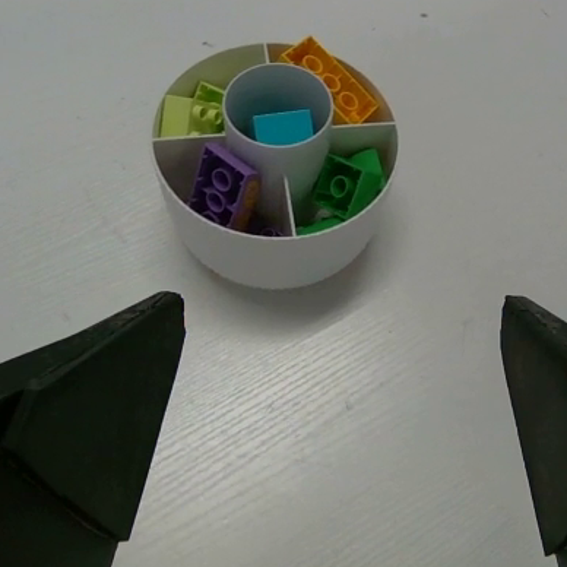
Input: Which of the purple lego located at [227, 187] and the orange lego located at [357, 104] has the smaller distance to the fingertips?
Output: purple lego
